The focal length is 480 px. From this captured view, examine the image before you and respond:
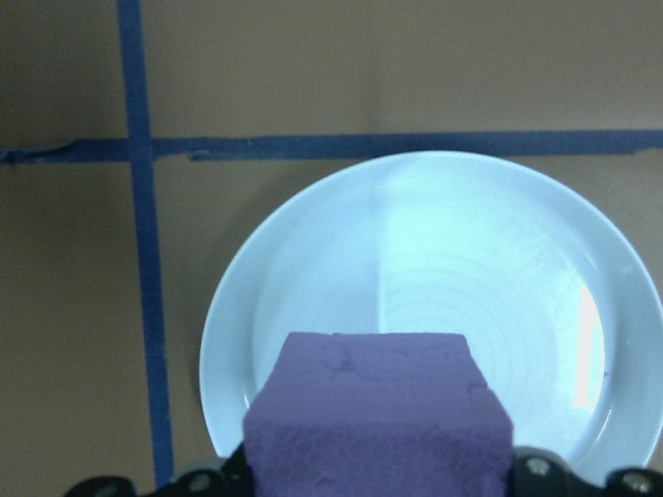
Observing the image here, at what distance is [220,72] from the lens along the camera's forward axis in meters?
0.21

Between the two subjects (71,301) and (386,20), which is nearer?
(386,20)

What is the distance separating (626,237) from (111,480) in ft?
0.70

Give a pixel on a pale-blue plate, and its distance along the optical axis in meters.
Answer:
(435, 279), 0.217 meters

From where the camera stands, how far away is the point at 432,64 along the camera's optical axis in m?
0.20

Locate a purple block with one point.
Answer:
[377,420]

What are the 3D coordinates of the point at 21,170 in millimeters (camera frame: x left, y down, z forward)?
(142, -35, 215)

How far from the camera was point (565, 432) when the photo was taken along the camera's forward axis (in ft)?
0.74

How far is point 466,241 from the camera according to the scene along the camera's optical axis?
0.21 m

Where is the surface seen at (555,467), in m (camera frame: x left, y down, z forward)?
(-0.050, 0.050, 0.109)

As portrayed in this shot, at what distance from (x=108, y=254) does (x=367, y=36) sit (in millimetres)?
149

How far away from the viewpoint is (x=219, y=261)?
218 millimetres

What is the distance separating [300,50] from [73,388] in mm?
191

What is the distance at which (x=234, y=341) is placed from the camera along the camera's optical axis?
0.723ft

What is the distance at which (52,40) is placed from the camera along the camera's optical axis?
206 mm

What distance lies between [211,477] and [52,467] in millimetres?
182

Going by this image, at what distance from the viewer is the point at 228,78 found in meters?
0.21
